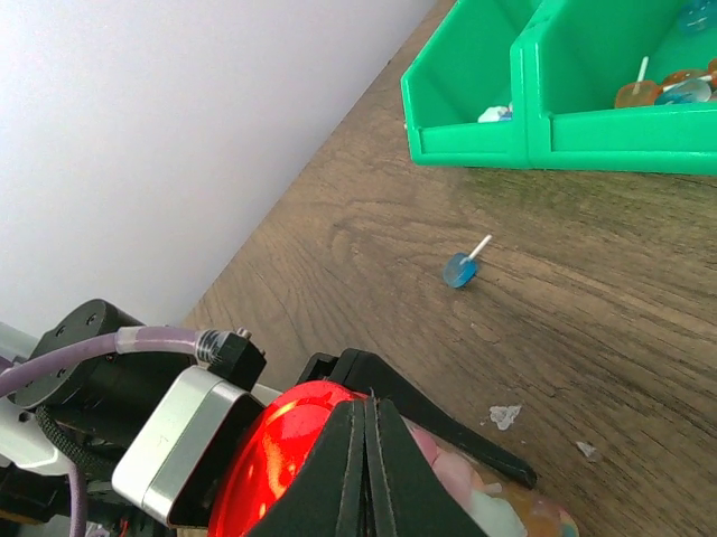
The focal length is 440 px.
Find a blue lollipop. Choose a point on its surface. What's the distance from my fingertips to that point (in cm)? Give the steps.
Where the fingertips would meet: pixel (363, 426), depth ~ 9.5 cm
Blue lollipop: pixel (459, 271), depth ~ 28.0 cm
Ahead = object depth - fingertip depth = 28.0 - 9.5 = 18.5 cm
Right of the fingertips ~ 6.5 cm
Down from the fingertips ~ -3.3 cm
Straight-line distance = sqrt(ahead**2 + right**2 + down**2) = sqrt(18.5**2 + 6.5**2 + (-3.3)**2) = 19.9 cm
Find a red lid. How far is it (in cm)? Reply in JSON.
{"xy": [270, 458], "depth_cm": 11.7}
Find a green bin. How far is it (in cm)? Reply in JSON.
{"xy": [558, 58], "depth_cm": 23.2}
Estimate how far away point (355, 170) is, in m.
0.503
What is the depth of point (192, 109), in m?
0.607
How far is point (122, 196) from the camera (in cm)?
61.0
